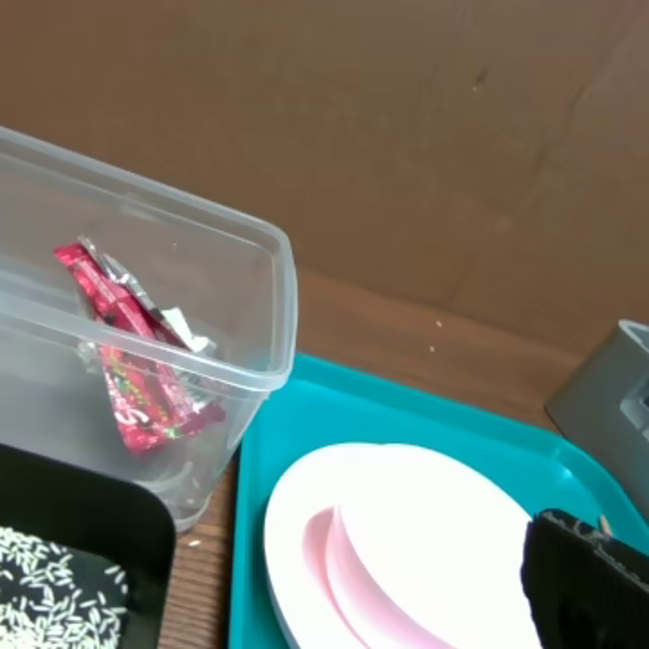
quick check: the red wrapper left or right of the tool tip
left
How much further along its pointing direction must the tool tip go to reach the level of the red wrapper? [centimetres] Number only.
13.9
